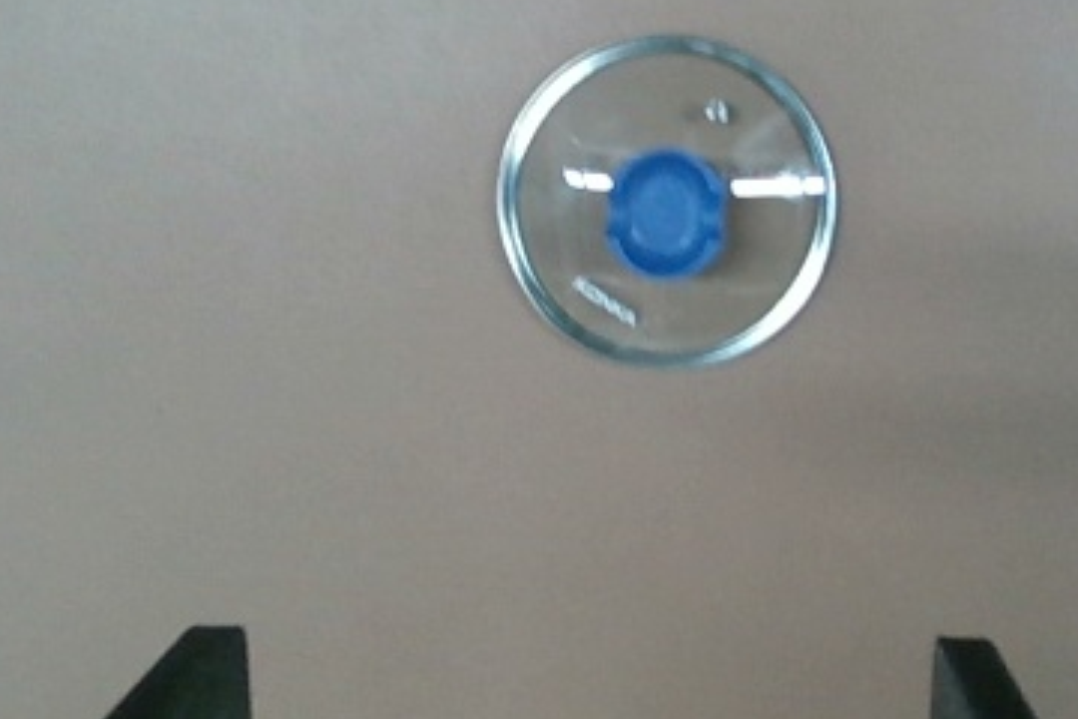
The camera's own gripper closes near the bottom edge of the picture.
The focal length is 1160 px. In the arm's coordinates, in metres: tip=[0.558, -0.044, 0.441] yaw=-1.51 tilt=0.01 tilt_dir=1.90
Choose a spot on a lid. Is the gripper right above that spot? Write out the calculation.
Lid: pixel (672, 205)
Spot straight below the gripper: (653, 306)
Offset right in the image ≈ 0.011 m
Offset up in the image ≈ 0.054 m
Image right, in the arm's axes = (cos(yaw), sin(yaw)) = (cos(-1.51), sin(-1.51)) = (0.061, -0.998)
Image up, in the arm's axes = (-sin(yaw), cos(yaw)) = (0.998, 0.061)
Move = offset right × image right + offset up × image up = 0.011 × (0.061, -0.998) + 0.054 × (0.998, 0.061) = (0.055, -0.008) m
Goal = tip + move = (0.558, -0.044) + (0.055, -0.008) = (0.613, -0.052) m
Length of the move = √(0.055² + (-0.008)²) = 0.056 m
Lined up (within 0.02 m)? 0.056 ≥ 0.02, so no
